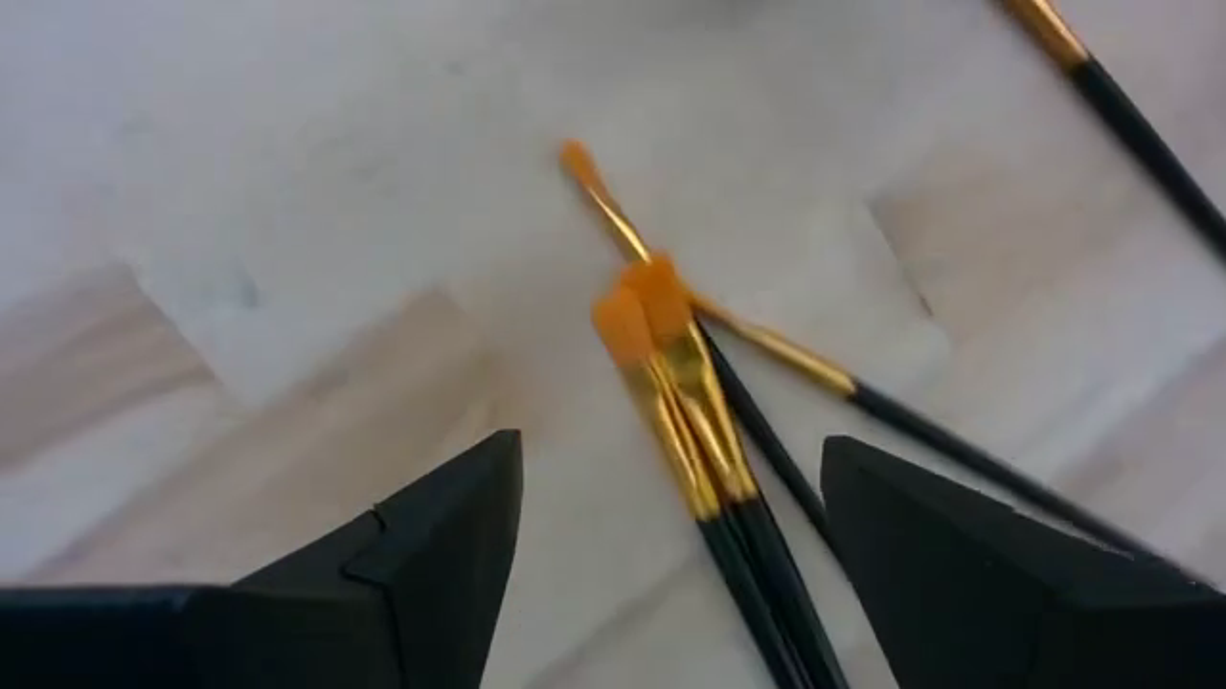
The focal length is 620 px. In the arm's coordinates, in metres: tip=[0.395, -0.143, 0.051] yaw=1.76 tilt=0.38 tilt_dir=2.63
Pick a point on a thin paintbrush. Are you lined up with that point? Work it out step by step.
Thin paintbrush: at (1121, 113)
Going straight down, the gripper lands at: (624, 424)
Offset right in the image ≈ 0.127 m
Offset up in the image ≈ 0.075 m
Image right, in the arm's axes = (cos(yaw), sin(yaw)) = (cos(1.76), sin(1.76)) = (-0.188, 0.982)
Image up, in the arm's axes = (-sin(yaw), cos(yaw)) = (-0.982, -0.188)
Move = offset right × image right + offset up × image up = 0.127 × (-0.188, 0.982) + 0.075 × (-0.982, -0.188) = (-0.098, 0.111) m
Goal = tip + move = (0.395, -0.143) + (-0.098, 0.111) = (0.297, -0.032) m
Length of the move = √((-0.098)² + 0.111²) = 0.148 m
Lined up (within 0.02 m)? 0.148 ≥ 0.02, so no
